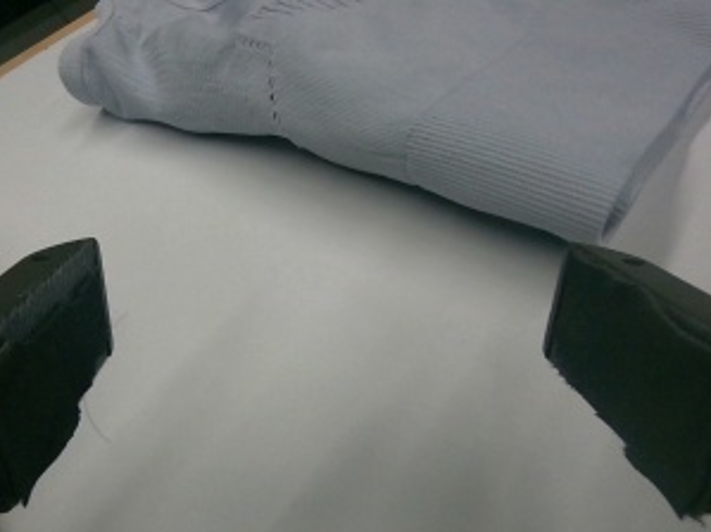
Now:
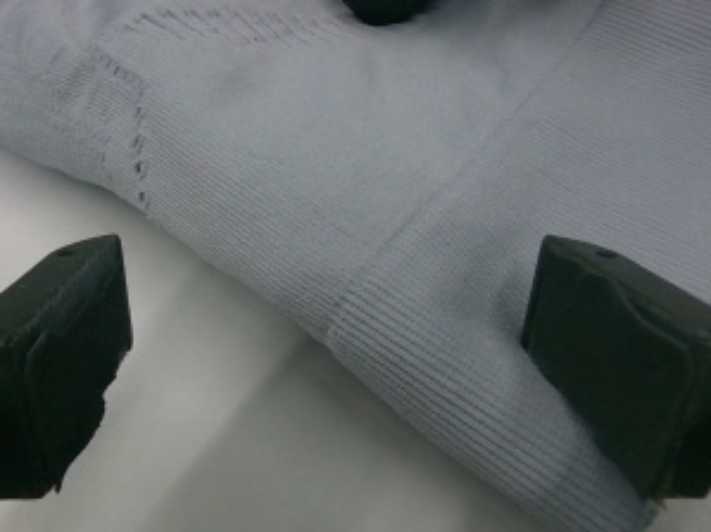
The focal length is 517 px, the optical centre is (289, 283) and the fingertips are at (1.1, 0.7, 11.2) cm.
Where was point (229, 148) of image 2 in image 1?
[334, 67]
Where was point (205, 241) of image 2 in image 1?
[322, 127]
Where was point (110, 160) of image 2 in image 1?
[251, 99]
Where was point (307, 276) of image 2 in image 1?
[389, 124]
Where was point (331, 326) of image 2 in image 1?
[408, 152]
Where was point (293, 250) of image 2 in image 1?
[379, 112]
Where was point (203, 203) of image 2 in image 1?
[319, 104]
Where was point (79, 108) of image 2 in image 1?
[225, 73]
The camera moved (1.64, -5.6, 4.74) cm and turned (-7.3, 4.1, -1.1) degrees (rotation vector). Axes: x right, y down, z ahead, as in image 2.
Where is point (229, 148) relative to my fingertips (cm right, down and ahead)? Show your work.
Match in image 1: (334, 67)
Lens distortion: small
With the camera's turn undone = (334, 67) rotated by (7.3, -4.1, 1.1) degrees = (304, -13)
Disparity in y = -13 - 148 = -161 px
Pixels from centre = -13 - 283 = -296 px
Depth = (focal length · move down - pixels from centre · move ahead) / disparity = (517 · (-5.6) - (-296) · 4.74) / (-161) = (-2895.2 - (-1403.04)) / (-161) = -1492.16 / (-161) = 9.3 cm
Right of the camera = (x - centre x) · depth / focal length = (229 - 289) · 9.3 / 517 = -1.1 cm
Down from the camera = (y - centre y) · depth / focal length = (148 - 283) · 9.3 / 517 = -2.4 cm
From the fingertips = (right, down, depth) - fingertips = (-1.1, -2.4, 9.3) - (1.1, 0.7, 11.2) = (-2.2, -3.1, -1.9) cm
Is that point where the fingertips would close? no
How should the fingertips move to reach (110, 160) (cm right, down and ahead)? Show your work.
Match in image 1: (251, 99)
Lens distortion: small
With the camera's turn undone = (251, 99) rotated by (7.3, -4.1, 1.1) degrees = (215, 18)
Disparity in y = 18 - 160 = -142 px
Pixels from centre = 18 - 283 = -265 px
Depth = (focal length · move down - pixels from centre · move ahead) / disparity = (517 · (-5.6) - (-265) · 4.74) / (-142) = (-2895.2 - (-1256.1)) / (-142) = -1639.1 / (-142) = 11.5 cm
Right of the camera = (x - centre x) · depth / focal length = (110 - 289) · 11.5 / 517 = -4.0 cm
Down from the camera = (y - centre y) · depth / focal length = (160 - 283) · 11.5 / 517 = -2.7 cm
From the fingertips = (right, down, depth) - fingertips = (-4.0, -2.7, 11.5) - (1.1, 0.7, 11.2) = (-5.1, -3.4, 0.3) cm
Is that point where the fingertips would close? no
